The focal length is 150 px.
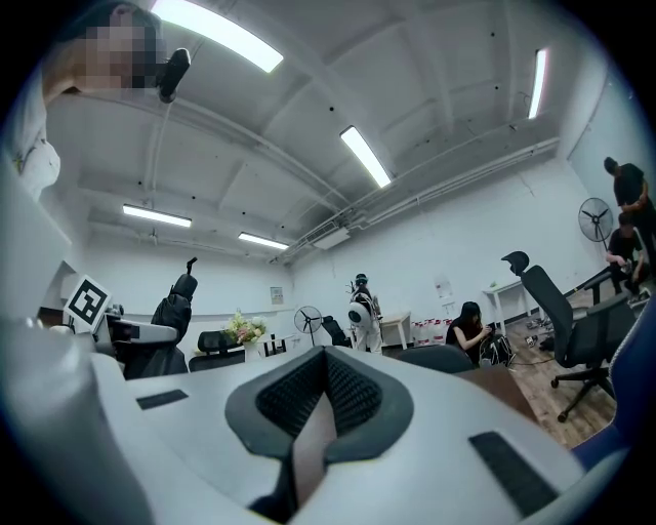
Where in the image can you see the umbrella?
(176, 308)

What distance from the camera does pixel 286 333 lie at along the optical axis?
428.6cm

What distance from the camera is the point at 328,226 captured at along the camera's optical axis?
11.136ft

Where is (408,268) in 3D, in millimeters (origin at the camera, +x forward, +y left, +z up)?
(2869, -1581, -21)

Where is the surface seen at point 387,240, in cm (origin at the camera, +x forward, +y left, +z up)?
(322.3, -129.3, 58.0)

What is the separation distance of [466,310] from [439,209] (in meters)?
2.192

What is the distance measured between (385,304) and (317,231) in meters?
2.226

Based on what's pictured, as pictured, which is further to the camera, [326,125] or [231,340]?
[326,125]

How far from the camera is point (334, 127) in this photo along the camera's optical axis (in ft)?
6.028

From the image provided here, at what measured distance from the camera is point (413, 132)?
200.4cm

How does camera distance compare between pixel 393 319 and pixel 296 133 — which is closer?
pixel 296 133

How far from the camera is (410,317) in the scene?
268.6cm

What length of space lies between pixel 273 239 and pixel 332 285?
187.2 cm

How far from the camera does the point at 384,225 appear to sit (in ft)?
10.863

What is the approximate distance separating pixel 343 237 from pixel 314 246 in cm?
115.1

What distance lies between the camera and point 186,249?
2.759 metres

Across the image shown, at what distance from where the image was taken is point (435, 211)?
2640 millimetres
